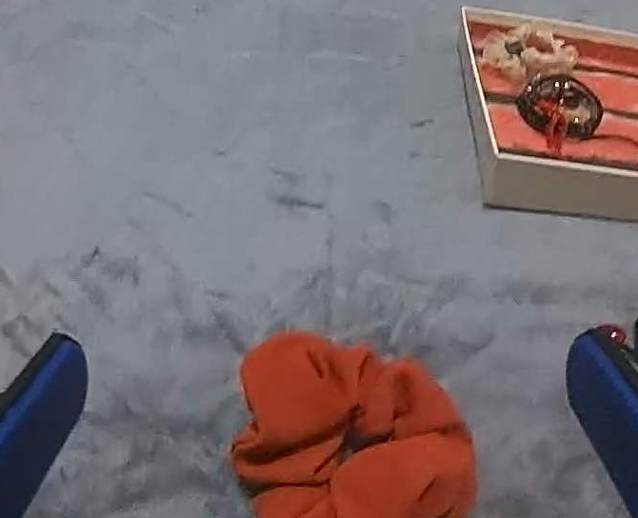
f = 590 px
Say which is more distant from the camera: pixel (527, 512) or the grey plush blanket near (132, 129).
Answer: The grey plush blanket near (132, 129).
Say which is more distant from the camera: the orange scrunchie near (356, 476) or pixel (242, 182).
Answer: Pixel (242, 182).
Say which is more distant from the camera: pixel (56, 53) or pixel (77, 440).
Answer: Pixel (56, 53).
Say which is more distant from the camera: pixel (504, 371) or pixel (283, 442).
Answer: Pixel (504, 371).
